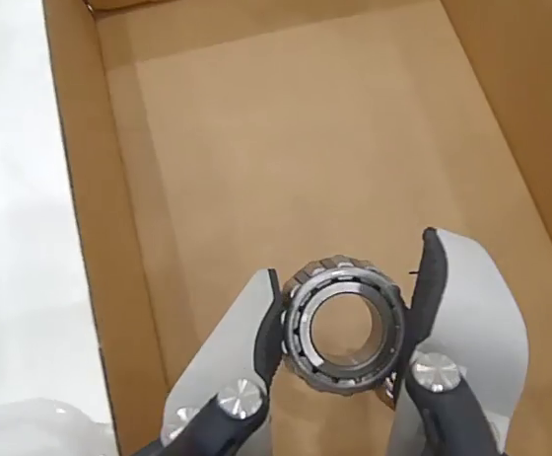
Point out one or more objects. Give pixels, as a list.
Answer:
- metal roller bearing (348,336)

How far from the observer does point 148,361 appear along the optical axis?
19.5 centimetres

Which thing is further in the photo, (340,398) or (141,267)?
(141,267)

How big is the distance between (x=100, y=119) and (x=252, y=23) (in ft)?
0.348

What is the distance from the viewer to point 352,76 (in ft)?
0.878

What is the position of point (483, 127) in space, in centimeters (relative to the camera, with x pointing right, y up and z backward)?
(11.1, 5.5, -25.2)

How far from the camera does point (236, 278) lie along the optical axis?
22.9cm

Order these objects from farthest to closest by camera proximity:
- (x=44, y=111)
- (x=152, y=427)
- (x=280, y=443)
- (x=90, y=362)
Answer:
(x=44, y=111) > (x=90, y=362) > (x=280, y=443) > (x=152, y=427)

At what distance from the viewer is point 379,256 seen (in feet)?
0.752

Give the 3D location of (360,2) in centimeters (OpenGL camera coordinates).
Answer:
(4.8, 13.3, -28.6)

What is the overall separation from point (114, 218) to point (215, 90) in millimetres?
96

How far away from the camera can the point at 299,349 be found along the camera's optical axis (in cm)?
12.1

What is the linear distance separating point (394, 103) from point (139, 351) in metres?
0.181

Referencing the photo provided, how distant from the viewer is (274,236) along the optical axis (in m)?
0.236

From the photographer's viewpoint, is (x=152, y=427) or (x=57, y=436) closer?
(x=152, y=427)

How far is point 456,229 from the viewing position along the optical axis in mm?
233

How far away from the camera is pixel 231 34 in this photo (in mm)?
282
